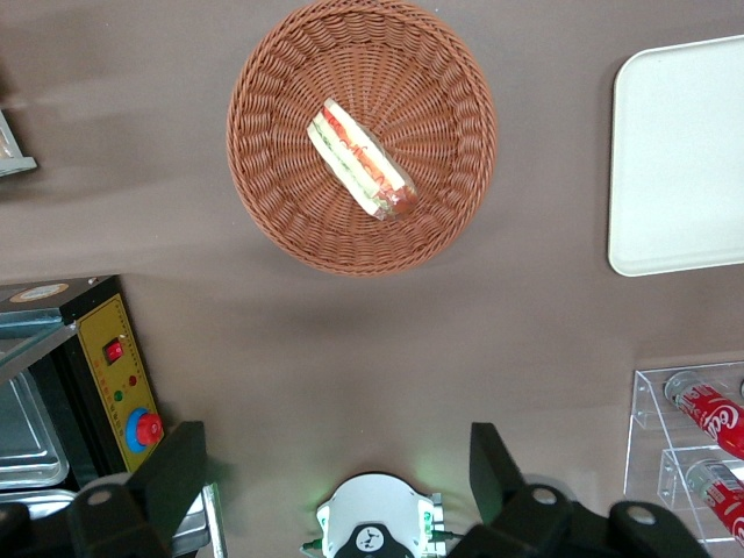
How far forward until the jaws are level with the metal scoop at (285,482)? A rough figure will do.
Metal scoop not visible
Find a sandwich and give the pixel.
(362,159)
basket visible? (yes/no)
Yes
